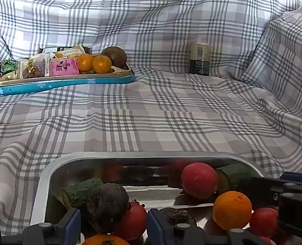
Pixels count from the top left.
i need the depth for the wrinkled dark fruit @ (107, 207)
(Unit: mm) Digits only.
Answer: 168
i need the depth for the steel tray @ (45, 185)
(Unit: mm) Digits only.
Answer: 209
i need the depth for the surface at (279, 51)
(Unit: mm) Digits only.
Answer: 554
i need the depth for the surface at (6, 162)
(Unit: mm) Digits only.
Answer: 223
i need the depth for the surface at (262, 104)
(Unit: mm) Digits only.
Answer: 475
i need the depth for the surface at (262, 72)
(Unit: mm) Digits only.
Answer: 610
